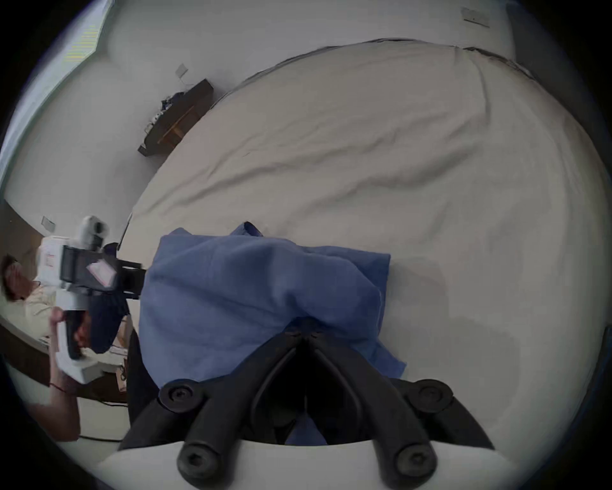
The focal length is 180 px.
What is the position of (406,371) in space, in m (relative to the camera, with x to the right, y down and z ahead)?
(0.063, 0.079, 0.084)

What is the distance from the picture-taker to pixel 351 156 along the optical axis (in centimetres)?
17.3

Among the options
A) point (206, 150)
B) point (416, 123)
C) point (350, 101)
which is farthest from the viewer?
point (206, 150)

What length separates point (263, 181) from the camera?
0.21 m

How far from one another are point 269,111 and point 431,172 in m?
0.37

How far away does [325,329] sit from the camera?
10.1 centimetres

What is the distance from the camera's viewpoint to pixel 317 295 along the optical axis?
10.2 centimetres

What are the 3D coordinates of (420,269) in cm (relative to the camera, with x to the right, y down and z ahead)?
(7.8, 1.6, 10.7)

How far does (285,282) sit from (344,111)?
0.849 feet

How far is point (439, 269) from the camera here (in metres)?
0.10

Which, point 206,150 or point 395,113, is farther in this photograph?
point 206,150

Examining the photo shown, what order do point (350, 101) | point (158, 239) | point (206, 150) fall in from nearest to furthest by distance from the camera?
point (350, 101) → point (158, 239) → point (206, 150)

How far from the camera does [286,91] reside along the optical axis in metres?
0.37

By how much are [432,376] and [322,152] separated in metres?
0.23

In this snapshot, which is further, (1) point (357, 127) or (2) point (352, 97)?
(2) point (352, 97)

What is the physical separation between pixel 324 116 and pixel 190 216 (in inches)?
10.62

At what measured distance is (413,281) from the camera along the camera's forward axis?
10.6cm

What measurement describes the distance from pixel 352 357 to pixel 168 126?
1.65m

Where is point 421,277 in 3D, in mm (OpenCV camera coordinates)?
(77, 21, 105)

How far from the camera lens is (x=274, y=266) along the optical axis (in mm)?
116

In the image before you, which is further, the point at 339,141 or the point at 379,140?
the point at 339,141

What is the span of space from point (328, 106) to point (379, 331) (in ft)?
1.05

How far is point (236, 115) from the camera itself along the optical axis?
0.44 metres
